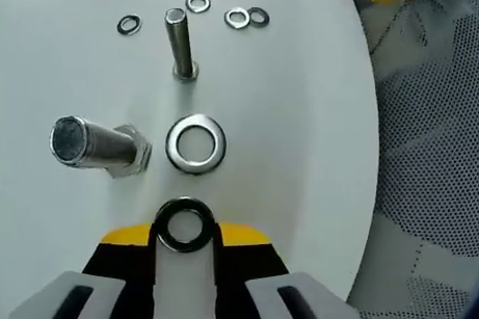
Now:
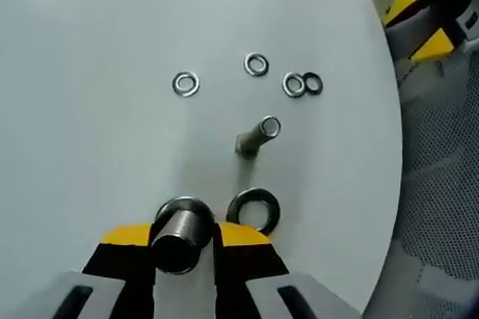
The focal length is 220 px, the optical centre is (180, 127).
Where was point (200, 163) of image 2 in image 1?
[139, 93]
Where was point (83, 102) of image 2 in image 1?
[43, 54]
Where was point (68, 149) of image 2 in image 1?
[27, 96]
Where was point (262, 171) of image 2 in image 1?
[203, 99]
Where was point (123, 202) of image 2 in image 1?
hidden
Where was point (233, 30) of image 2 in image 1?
out of view
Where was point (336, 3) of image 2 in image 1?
out of view
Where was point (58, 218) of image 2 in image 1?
[15, 164]
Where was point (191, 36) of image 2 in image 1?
out of view
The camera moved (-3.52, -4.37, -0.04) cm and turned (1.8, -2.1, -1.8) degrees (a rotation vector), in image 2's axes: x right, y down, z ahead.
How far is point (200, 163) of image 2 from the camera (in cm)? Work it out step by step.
In image 1: (139, 93)
Lens distortion: small
Corrected for the turn = (139, 93) rotated by (-1.8, 2.1, 1.8) degrees = (148, 99)
Disparity in y = 99 - 163 = -64 px
Pixels from centre = 99 - 127 = -28 px
Depth = (focal length · move down - pixels from centre · move ahead) / disparity = (220 · (-4.37) - (-28) · (-0.04)) / (-64) = (-961.4 - 1.12) / (-64) = -962.52 / (-64) = 15.0 cm
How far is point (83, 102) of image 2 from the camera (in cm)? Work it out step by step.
In image 1: (43, 54)
Lens distortion: too large to triangulate
Depth by eye ≈ 16.8 cm
